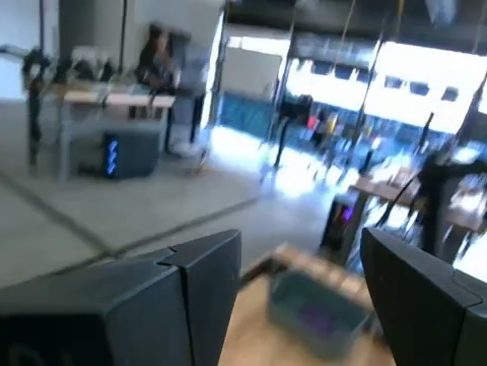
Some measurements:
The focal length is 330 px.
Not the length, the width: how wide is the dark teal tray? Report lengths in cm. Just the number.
20

